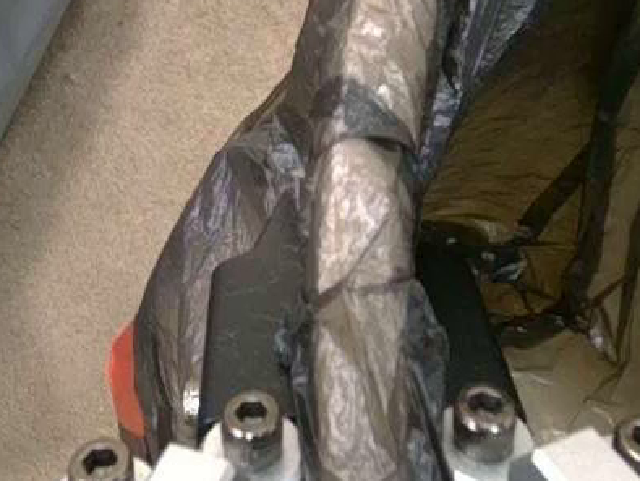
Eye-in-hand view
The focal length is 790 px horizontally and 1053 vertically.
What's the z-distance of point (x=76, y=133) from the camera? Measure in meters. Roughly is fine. 0.68 m.
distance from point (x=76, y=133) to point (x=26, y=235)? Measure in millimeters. 92 mm.
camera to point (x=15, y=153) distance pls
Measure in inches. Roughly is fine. 26 in.
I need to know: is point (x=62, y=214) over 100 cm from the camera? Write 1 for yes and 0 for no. 0
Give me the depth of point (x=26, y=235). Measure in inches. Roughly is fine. 25 in.
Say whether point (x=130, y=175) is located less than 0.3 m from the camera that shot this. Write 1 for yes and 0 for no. 0
